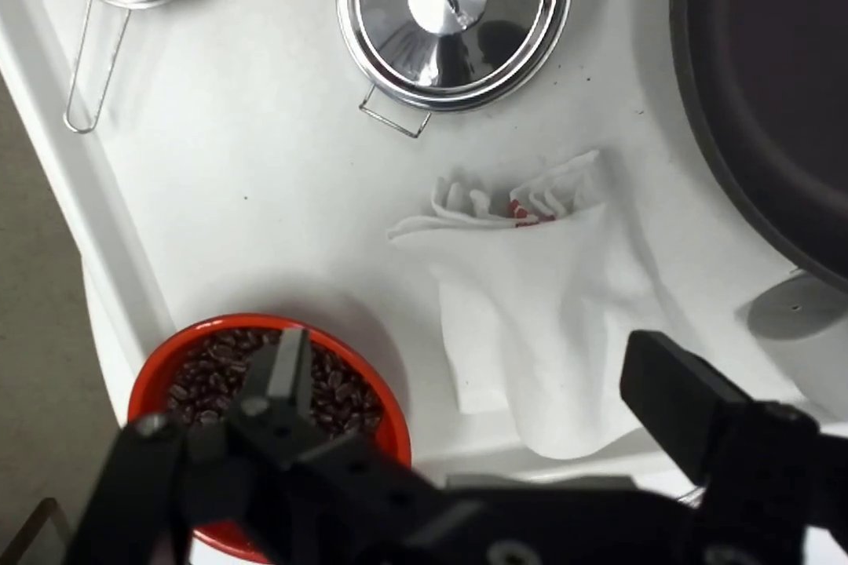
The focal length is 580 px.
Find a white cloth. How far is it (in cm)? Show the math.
Pixel: (548, 287)
Edges: (507, 217), (602, 446)
Apparent size = sqrt((602 - 507)^2 + (446 - 217)^2) = 248 px
True size: about 13.9 cm
Distance from the camera = focal length * true size / apparent size = 580 * 13.9 / 248 = 32.5 cm
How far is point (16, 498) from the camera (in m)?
1.449
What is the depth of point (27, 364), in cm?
131.8
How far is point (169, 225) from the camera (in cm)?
35.5
